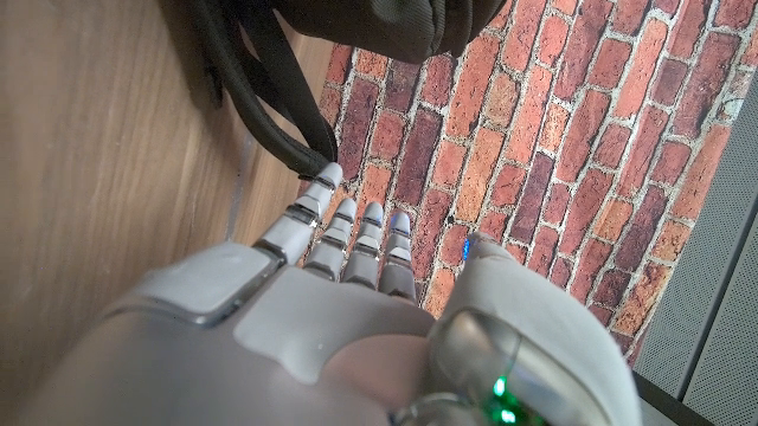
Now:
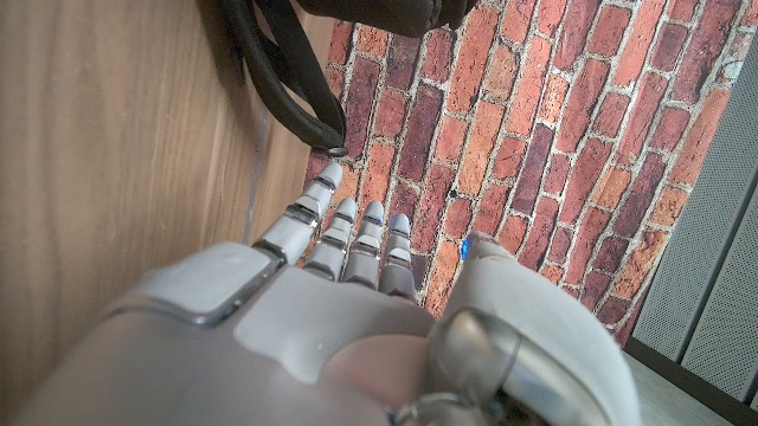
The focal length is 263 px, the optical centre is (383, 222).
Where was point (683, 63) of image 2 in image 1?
[684, 98]
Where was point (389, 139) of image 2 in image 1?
[385, 161]
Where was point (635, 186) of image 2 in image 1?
[637, 219]
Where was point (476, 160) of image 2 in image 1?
[475, 186]
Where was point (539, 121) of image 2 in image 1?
[539, 149]
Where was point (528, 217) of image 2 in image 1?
[527, 246]
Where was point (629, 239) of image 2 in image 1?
[631, 273]
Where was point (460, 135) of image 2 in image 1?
[458, 160]
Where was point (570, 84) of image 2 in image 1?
[571, 114]
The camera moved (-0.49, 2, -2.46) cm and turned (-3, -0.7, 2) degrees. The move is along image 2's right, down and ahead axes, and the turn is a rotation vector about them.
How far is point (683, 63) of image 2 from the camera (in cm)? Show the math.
Same point in image 1: (684, 98)
Lens distortion: small, but non-square pixels can throw off triangulation
Depth ≈ 56.1 cm
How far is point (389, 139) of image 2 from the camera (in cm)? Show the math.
Same point in image 1: (385, 161)
Lens distortion: small
With the camera's turn undone = (385, 161) rotated by (3, 0.7, -2) degrees = (386, 146)
Shift in y = 146 - 139 = 7 px, too small to triangulate
Depth ≈ 57.0 cm
